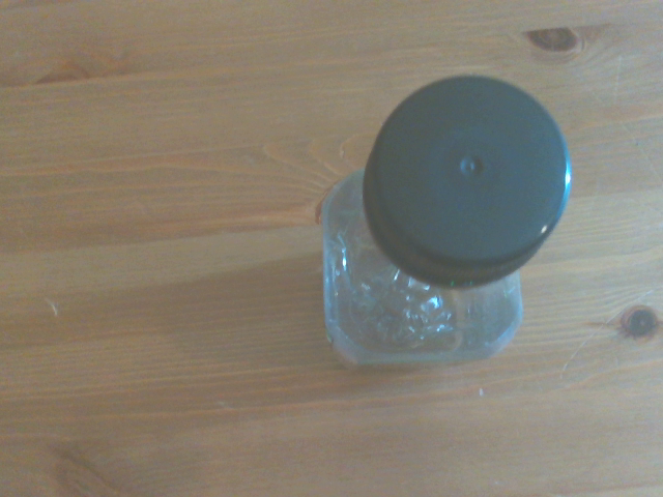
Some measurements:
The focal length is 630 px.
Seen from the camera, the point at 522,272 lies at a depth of 31.1 cm.
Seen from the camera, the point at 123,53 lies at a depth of 34.3 cm.
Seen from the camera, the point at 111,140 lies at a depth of 33.3 cm.
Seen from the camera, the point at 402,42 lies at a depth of 33.8 cm.
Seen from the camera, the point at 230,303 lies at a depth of 31.4 cm.
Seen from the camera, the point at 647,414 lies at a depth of 29.6 cm.
